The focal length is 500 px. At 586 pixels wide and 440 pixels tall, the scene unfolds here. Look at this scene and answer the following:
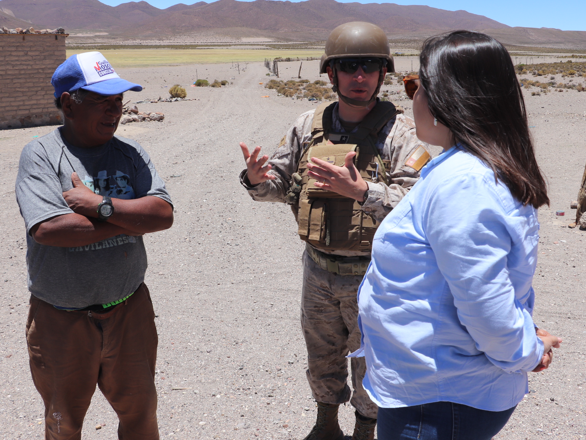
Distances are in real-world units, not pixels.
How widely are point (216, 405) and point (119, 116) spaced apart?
202 cm

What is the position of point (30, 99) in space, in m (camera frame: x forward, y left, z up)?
(14.96, 8.02, 3.67)

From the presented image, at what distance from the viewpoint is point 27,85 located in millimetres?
14800

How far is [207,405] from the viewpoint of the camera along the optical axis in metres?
3.26

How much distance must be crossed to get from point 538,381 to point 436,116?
296 cm

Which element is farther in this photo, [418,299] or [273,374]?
[273,374]

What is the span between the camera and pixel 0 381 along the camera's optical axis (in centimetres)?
344

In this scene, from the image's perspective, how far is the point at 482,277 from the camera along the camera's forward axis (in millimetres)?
1212

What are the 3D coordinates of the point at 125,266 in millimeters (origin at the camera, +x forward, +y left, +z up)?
(2077, 702, -193)

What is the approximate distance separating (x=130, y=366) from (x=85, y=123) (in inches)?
41.8

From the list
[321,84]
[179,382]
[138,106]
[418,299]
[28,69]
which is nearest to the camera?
[418,299]

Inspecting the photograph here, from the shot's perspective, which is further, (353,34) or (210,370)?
(210,370)

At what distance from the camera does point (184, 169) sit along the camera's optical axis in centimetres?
984

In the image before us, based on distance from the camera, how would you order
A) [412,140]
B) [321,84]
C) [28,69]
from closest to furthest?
[412,140] → [28,69] → [321,84]

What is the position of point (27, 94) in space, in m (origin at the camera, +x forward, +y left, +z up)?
(14.84, 8.06, 3.81)

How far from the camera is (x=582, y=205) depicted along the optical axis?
6888 mm

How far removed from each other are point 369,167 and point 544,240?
198 inches

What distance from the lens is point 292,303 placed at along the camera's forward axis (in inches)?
187

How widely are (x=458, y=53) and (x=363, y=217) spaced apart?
1099 mm

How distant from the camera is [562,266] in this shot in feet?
18.7

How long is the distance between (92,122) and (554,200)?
25.6 ft

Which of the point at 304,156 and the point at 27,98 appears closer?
the point at 304,156

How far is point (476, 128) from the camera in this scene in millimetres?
1317
